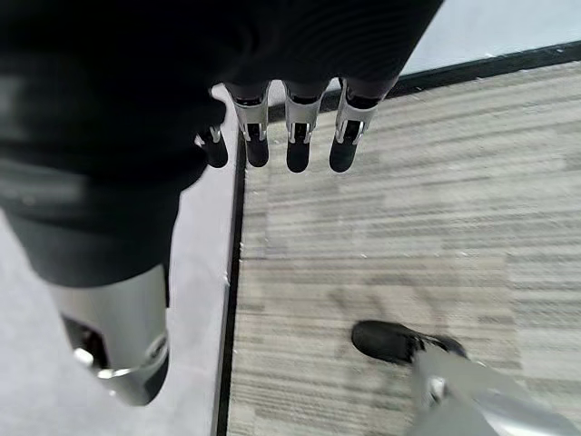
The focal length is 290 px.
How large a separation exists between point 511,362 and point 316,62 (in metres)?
0.609

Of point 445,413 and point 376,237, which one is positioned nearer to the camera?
point 445,413

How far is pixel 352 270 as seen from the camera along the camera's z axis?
61.4cm

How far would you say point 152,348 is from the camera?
0.082 meters

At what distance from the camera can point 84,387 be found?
15.41 inches

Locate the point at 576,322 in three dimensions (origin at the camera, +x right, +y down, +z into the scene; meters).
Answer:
(0.485, 0.146, 0.455)

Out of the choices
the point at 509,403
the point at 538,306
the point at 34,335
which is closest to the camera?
the point at 509,403

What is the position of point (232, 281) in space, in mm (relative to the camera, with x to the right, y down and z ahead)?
(-110, 123, 719)

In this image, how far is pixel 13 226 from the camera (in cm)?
6.0

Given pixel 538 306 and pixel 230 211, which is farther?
pixel 230 211

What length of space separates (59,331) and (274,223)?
46.6 centimetres

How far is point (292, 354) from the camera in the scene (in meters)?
0.623

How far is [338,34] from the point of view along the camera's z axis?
2.72 inches

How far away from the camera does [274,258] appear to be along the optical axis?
2.269ft

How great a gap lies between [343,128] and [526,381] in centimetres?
56.5

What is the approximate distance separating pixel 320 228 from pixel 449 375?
1.465 feet

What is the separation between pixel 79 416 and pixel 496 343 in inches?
25.59

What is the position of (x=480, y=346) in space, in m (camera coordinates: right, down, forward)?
(0.354, 0.197, 0.495)

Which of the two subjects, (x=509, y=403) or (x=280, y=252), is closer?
(x=509, y=403)

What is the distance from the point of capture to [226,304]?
0.705m

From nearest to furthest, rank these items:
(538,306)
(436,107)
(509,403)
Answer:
(509,403) → (538,306) → (436,107)

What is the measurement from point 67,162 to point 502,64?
787 millimetres

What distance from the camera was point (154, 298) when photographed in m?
0.078
